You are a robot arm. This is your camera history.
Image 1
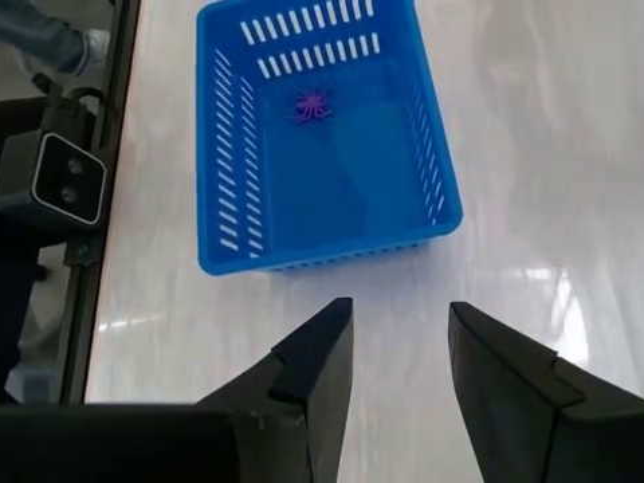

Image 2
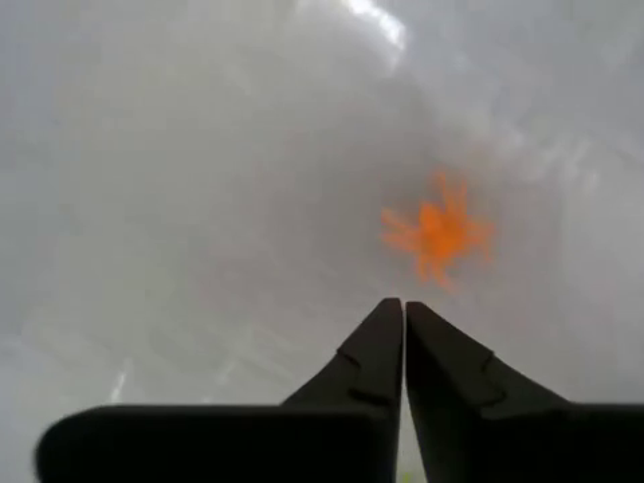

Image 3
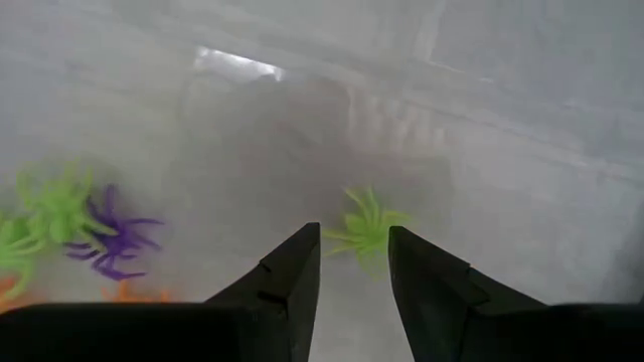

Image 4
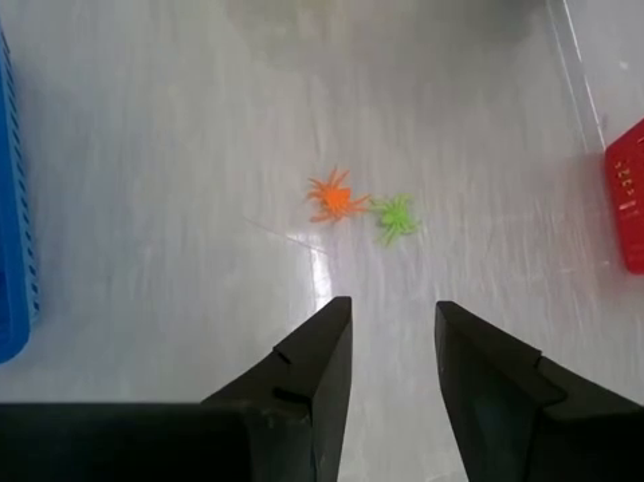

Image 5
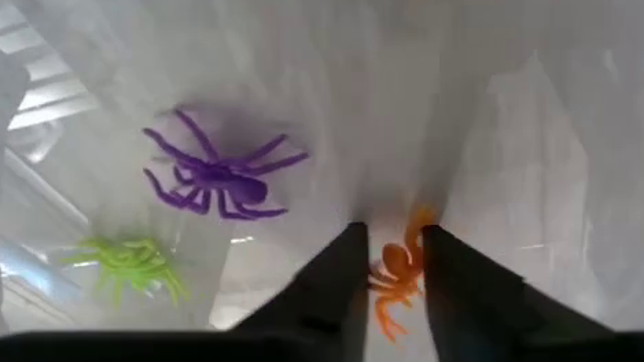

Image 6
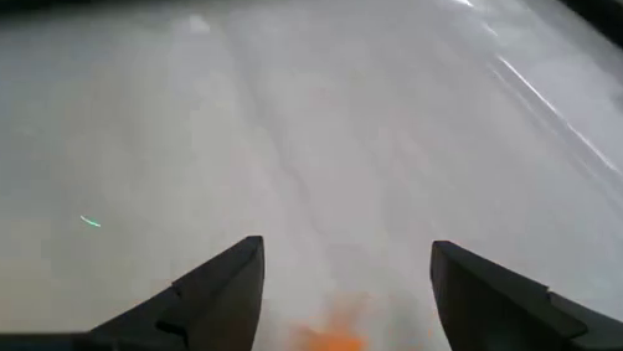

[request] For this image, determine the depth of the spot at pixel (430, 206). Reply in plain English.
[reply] It's 0.149 meters away.
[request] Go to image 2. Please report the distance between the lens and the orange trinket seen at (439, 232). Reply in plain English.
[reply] About 0.120 meters.
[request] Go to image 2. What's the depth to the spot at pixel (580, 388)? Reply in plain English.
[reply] Close to 0.124 meters.
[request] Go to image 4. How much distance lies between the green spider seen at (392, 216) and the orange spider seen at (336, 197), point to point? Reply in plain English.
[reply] About 0.033 meters apart.
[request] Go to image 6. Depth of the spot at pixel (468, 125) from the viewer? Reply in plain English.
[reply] It's 0.172 meters away.
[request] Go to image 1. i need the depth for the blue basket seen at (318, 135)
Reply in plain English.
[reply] Estimated at 0.264 meters.
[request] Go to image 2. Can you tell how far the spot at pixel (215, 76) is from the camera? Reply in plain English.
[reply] The spot at pixel (215, 76) sits about 0.120 meters away.
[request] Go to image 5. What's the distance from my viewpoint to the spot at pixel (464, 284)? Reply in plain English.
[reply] It's roughly 0.072 meters from the lens.
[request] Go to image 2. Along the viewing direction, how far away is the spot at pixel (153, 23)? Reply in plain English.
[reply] I'd say 0.120 meters.
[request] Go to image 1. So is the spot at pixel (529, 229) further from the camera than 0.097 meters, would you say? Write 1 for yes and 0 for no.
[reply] 1
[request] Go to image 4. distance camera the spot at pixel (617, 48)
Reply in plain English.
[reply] 0.322 meters or so.
